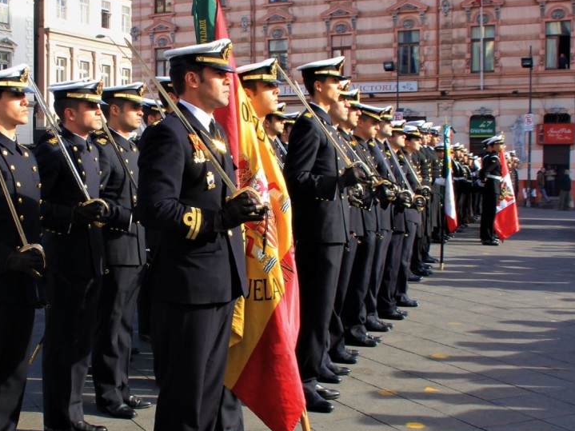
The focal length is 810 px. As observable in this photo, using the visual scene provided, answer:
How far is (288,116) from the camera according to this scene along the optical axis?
9991 mm

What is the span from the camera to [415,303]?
9676 millimetres

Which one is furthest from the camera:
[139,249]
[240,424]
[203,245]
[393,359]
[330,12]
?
[330,12]

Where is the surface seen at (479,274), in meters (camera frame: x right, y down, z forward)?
(2.92, 0.90, 12.47)

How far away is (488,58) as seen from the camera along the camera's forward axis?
35.5 metres

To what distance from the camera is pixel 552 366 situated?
681 cm

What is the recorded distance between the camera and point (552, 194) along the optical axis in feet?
115

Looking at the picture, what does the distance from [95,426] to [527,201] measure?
98.8ft

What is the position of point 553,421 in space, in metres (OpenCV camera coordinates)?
(1.74, 1.34, 5.37)

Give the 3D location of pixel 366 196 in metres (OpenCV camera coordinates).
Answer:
(0.67, -0.16, 6.95)

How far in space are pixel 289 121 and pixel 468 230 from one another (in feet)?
40.6

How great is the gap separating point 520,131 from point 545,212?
6.33 metres

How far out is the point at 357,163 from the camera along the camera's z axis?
6054 millimetres

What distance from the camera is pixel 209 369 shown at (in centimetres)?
406

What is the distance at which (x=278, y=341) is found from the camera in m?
4.52

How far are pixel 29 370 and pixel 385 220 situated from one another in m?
3.62

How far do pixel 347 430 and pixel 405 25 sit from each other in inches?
1315

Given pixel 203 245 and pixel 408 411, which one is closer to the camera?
pixel 203 245

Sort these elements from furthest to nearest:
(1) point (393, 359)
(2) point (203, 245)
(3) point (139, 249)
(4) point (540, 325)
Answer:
(4) point (540, 325) → (1) point (393, 359) → (3) point (139, 249) → (2) point (203, 245)

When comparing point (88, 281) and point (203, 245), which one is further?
point (88, 281)

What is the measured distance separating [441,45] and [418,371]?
3122cm

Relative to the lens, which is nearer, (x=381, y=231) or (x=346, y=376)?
(x=346, y=376)

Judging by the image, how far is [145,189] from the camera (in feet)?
12.4
